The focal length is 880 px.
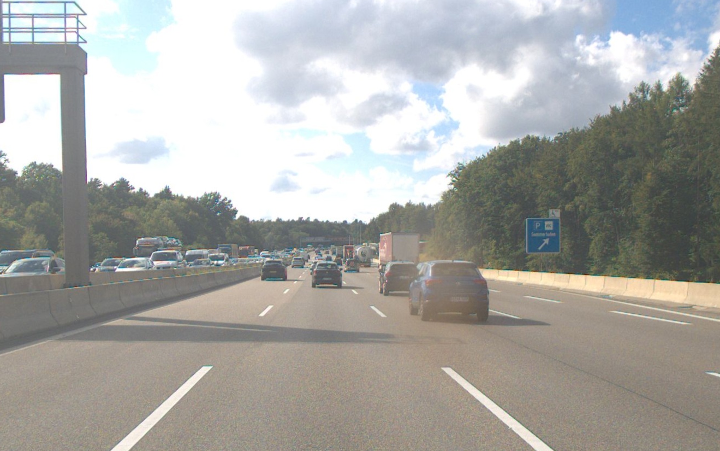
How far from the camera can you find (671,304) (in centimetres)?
3182

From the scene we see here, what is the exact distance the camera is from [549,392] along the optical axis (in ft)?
34.4

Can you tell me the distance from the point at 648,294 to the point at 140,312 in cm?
2108

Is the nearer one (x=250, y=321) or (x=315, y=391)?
(x=315, y=391)

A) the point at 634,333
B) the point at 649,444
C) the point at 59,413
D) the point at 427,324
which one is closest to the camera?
the point at 649,444

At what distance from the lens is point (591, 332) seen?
19.5m

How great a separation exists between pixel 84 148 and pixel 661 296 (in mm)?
22420

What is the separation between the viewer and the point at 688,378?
11.9 metres

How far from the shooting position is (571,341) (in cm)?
1707

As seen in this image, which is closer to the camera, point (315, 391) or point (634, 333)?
point (315, 391)

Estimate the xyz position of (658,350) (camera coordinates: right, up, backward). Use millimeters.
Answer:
(5279, -2110, -15697)

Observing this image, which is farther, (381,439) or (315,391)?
(315,391)

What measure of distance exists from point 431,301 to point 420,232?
57.2 m

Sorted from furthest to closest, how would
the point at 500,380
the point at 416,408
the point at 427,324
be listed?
the point at 427,324 → the point at 500,380 → the point at 416,408

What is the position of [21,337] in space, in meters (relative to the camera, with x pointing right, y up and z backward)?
(-6.63, -2.08, -17.02)

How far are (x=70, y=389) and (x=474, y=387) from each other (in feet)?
16.1

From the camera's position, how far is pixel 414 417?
349 inches

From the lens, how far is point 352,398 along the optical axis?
9962 millimetres

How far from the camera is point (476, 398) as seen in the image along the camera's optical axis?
10070mm

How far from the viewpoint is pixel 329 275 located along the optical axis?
49382 millimetres

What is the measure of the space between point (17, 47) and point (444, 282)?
1341cm

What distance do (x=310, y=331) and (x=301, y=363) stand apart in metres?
6.11

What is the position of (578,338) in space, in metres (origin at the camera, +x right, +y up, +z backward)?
(4.42, -2.18, -17.87)
